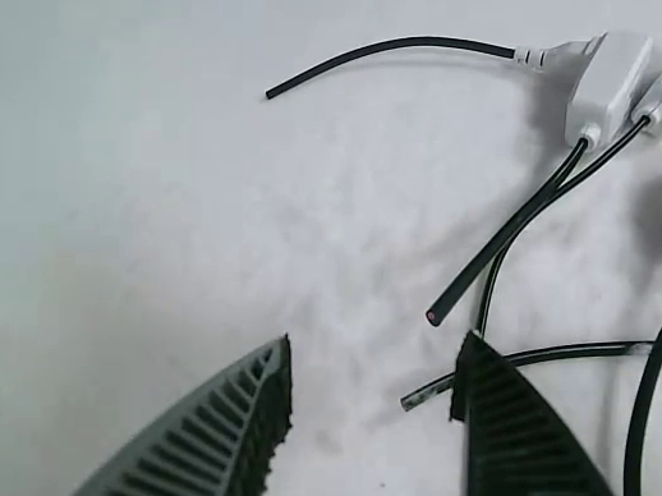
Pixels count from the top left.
**For this image, is the camera closer to the point at [449, 468] or not, when compared with the point at [445, 38]?**
yep

**Which of the two, the point at [634, 440] or the point at [229, 119], is further from the camera? Reply in plain English.**
That would be the point at [229, 119].

**Depth reading at the point at [175, 24]? No need to be exact. Reply in plain English.**
The point at [175, 24] sits about 322 millimeters away.

